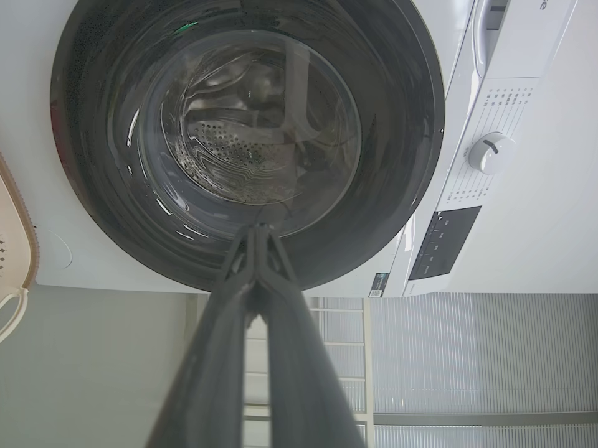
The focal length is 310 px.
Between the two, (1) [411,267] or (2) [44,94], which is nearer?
(2) [44,94]

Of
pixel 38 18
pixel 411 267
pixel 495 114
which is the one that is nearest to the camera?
pixel 38 18

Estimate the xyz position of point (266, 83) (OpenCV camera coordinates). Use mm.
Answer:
(-45, -191, 409)

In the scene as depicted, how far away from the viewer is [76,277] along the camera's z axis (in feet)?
1.835

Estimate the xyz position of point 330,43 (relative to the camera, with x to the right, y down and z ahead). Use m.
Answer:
(0.035, -0.208, 0.350)

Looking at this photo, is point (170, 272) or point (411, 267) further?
point (411, 267)

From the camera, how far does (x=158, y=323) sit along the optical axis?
127.1 centimetres

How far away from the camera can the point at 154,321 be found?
1.232 m

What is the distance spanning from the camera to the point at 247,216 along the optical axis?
534 millimetres

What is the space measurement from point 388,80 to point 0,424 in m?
0.897

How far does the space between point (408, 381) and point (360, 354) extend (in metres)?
0.366

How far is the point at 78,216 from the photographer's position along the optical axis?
47.4 centimetres

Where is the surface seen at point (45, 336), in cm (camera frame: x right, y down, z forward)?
(-58.3, 26.3, 63.3)

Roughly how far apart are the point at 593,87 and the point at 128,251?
0.714 m

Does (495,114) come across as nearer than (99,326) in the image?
Yes

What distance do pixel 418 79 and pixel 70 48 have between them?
0.396 metres

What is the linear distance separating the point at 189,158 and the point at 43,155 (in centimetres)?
21.5

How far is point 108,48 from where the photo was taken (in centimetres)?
31.3

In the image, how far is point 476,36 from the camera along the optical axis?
36.6 centimetres

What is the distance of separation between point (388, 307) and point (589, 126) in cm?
191.1

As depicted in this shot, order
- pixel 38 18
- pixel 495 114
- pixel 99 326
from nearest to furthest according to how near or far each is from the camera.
1. pixel 38 18
2. pixel 495 114
3. pixel 99 326

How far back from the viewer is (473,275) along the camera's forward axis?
658 mm

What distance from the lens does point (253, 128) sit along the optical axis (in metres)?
0.449
